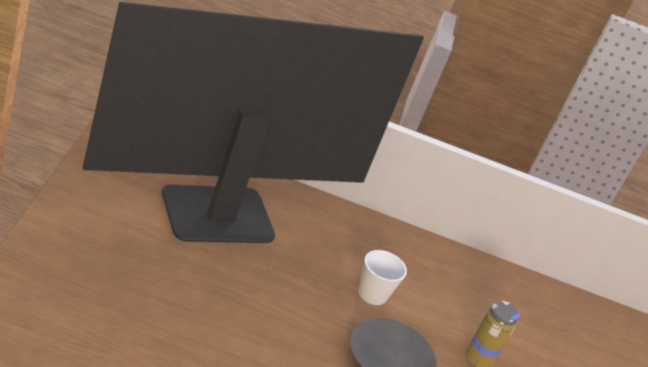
The jar near (492,334) is how far from the camera?
a. 7.91 m
b. 3.29 m
c. 5.10 m
d. 2.12 m
d
How far into the scene is pixel (160,26), counting from the camera?
a. 8.82 m
b. 18.73 m
c. 1.95 m
d. 4.15 m
c
Can you tell if the monitor near (241,108) is more than 3.4 m away from the camera?
a. No
b. Yes
a
Camera distance of the cup near (380,276)?
a. 2.27 m
b. 1.26 m
c. 4.09 m
a
